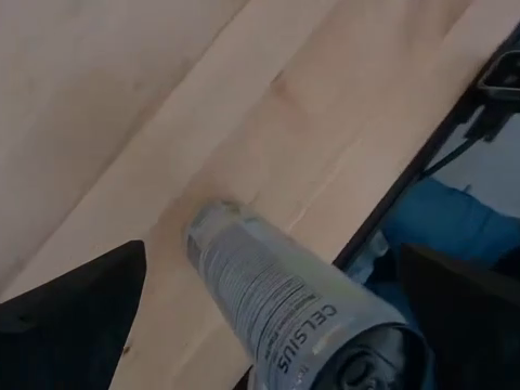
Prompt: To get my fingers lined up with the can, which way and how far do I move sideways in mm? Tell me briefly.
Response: About 14 mm right.

